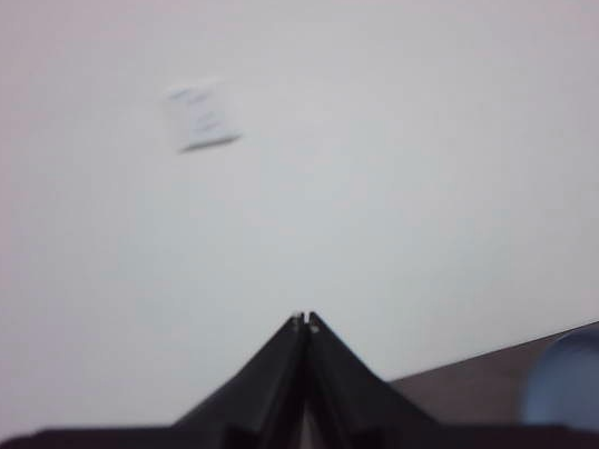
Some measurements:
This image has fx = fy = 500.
**Give the depth of point (27, 403) relative to the camera.**
Around 80.9 centimeters.

**How do point (487, 276) and point (366, 413) compare, which is closer to the camera?**
Point (366, 413).

**how far away is point (258, 112) from the camera in this shot**
Around 84.2 centimeters.

**please estimate depth for point (101, 195)**
Around 81.6 centimeters.

**How far does point (95, 400) lie from the point of view of this shot?**
Around 82.1 centimeters.

**Tell me how far into the scene point (31, 292) sits, measured from the camera.**
Around 80.5 centimeters.

